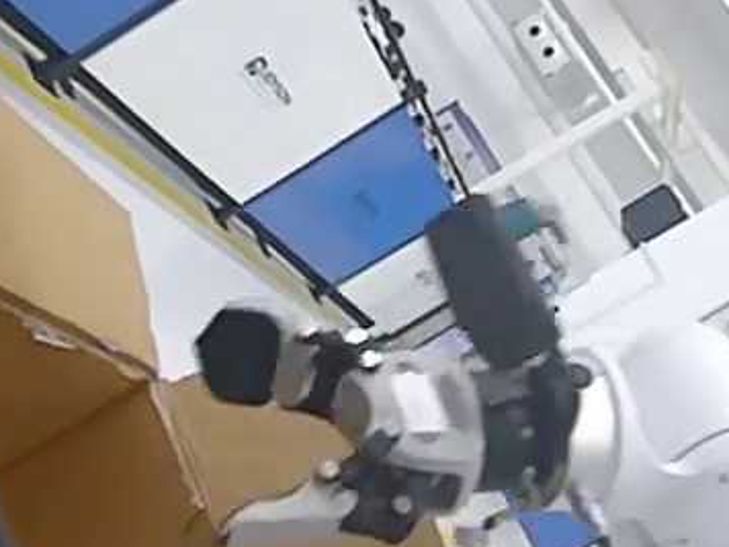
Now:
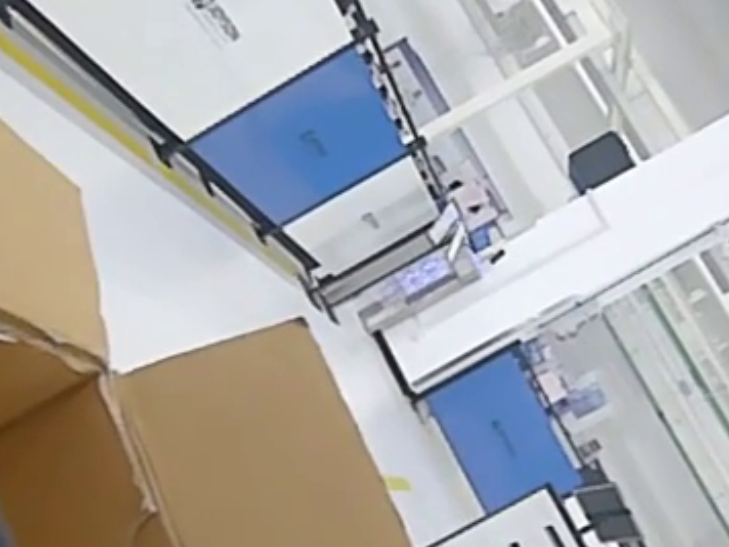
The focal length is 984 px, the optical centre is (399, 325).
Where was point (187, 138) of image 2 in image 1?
[243, 201]
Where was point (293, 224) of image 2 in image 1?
[347, 283]
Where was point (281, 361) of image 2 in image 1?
hidden
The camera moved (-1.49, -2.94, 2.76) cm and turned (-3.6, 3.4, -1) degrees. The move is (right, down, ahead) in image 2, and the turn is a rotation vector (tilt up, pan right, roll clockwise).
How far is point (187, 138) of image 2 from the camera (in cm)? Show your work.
In image 1: (243, 201)
Lens distortion: small
Corrected for the turn = (243, 201) rotated by (3.6, -3.4, 1) degrees = (183, 133)
Disparity in y = 133 - 138 = -5 px, too small to triangulate
Depth by eye ≈ 422.1 cm
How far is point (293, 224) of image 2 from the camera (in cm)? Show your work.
In image 1: (347, 283)
Lens distortion: small
Corrected for the turn = (347, 283) rotated by (3.6, -3.4, 1) degrees = (289, 219)
Disparity in y = 219 - 224 = -5 px, too small to triangulate
Depth by eye ≈ 534.0 cm
